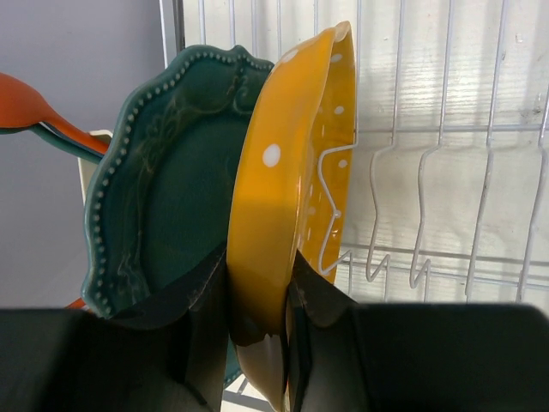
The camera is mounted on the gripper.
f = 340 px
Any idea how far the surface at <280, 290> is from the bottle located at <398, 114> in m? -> No bottle in this image.
Where in the image can you see an orange-yellow plate? -> <284, 171>
depth from camera for the surface at <220, 178>
(in m) -> 0.188 m.
